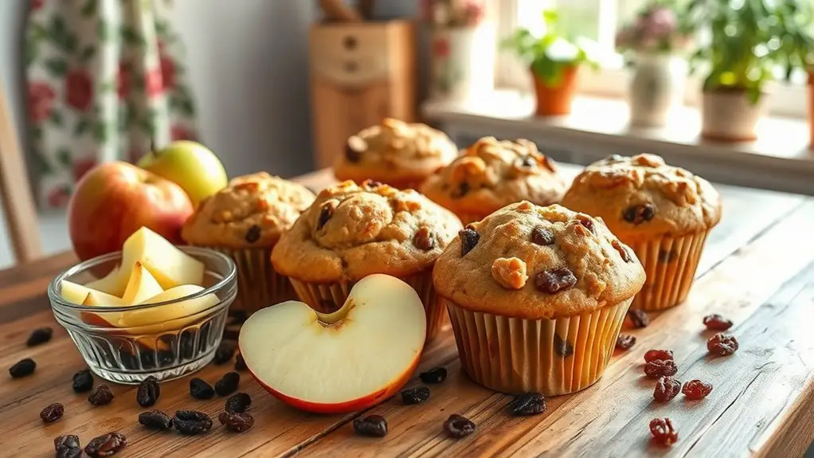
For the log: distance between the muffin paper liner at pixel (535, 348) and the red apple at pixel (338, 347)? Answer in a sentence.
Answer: It's about 2.9 in.
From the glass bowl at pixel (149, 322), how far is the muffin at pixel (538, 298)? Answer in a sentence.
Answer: The distance is about 5.8 in.
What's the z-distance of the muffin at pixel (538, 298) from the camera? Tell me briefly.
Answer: Roughly 17.6 in.
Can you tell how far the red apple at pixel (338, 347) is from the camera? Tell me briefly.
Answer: Close to 17.8 in.
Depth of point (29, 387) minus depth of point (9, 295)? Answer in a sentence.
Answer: Depth difference is -3.6 in.
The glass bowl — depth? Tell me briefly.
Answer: 18.4 in, roughly.
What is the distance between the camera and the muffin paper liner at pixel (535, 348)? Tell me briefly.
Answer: About 18.0 in from the camera.
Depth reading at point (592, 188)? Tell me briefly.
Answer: Roughly 20.8 in.
